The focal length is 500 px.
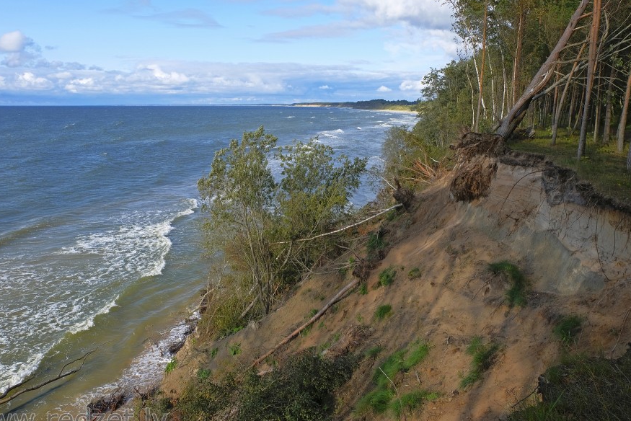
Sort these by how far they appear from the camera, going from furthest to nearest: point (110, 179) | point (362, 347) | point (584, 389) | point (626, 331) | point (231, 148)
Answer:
point (110, 179) → point (231, 148) → point (362, 347) → point (626, 331) → point (584, 389)

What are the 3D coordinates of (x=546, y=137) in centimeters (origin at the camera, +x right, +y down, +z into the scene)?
(1143, -363, 2479)

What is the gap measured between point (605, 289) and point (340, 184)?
1049cm

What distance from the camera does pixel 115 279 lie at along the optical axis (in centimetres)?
2416

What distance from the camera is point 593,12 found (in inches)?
642

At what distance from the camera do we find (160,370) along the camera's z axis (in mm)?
17358

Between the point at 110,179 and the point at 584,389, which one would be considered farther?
the point at 110,179

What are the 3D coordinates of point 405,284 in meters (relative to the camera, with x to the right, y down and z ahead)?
(2.38, 1.95, 13.14)

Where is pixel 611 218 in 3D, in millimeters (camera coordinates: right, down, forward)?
(5296, 149, 8982)

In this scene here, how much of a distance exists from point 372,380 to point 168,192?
34.4 metres

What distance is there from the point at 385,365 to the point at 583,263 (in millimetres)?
4465

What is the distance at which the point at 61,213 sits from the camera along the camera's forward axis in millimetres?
35572

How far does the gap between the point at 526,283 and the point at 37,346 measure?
691 inches

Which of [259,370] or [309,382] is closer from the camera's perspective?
[309,382]

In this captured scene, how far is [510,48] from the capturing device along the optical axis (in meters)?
31.5

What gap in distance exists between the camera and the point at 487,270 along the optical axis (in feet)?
37.3

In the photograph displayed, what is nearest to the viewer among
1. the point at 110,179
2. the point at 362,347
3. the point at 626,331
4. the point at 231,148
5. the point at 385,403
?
the point at 626,331

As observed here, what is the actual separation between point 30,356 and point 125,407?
5.33 metres

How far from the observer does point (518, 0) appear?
86.6 ft

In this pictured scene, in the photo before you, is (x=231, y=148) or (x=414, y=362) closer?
(x=414, y=362)

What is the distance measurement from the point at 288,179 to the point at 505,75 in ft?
75.3

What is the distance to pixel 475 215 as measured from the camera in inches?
522

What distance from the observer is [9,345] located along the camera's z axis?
1867cm
